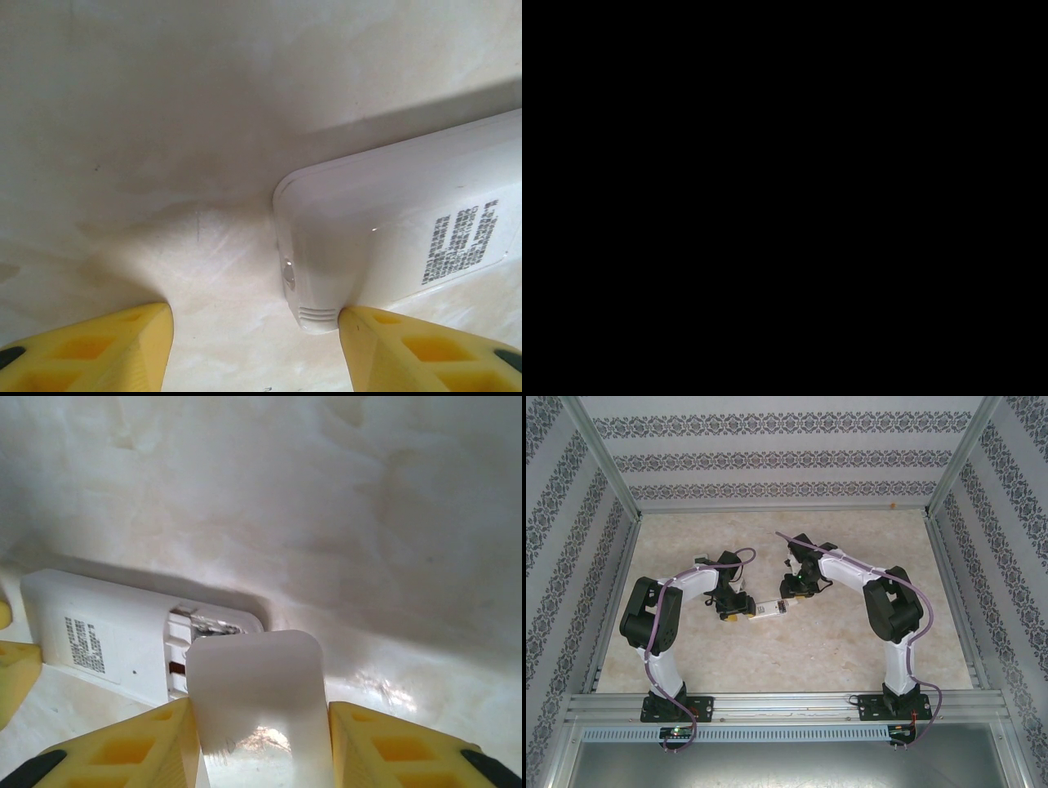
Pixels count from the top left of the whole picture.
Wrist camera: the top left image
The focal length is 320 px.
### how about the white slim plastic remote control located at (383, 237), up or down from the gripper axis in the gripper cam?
Shift up.

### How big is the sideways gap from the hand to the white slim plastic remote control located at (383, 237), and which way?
29 mm right, roughly.

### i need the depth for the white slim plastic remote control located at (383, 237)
It's about 75 mm away.

